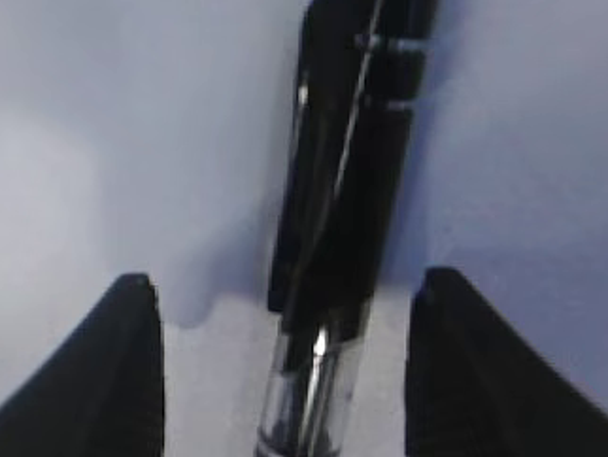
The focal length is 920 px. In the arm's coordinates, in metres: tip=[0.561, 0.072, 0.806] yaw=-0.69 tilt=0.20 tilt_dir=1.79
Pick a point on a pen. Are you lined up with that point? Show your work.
Pen: pixel (338, 253)
Where the gripper would land: (278, 296)
Offset right in the image ≈ 0.008 m
Offset up in the image ≈ 0.006 m
Image right, in the arm's axes = (cos(yaw), sin(yaw)) = (cos(-0.69), sin(-0.69)) = (0.771, -0.637)
Image up, in the arm's axes = (-sin(yaw), cos(yaw)) = (0.637, 0.771)
Move = offset right × image right + offset up × image up = 0.008 × (0.771, -0.637) + 0.006 × (0.637, 0.771) = (0.010, 0.000) m
Target = tip + move = (0.561, 0.072) + (0.010, 0.000) = (0.571, 0.072) m
Distance to move = √(0.010² + 0.000²) = 0.010 m
Lined up (within 0.02 m)? 0.010 < 0.02, so yes
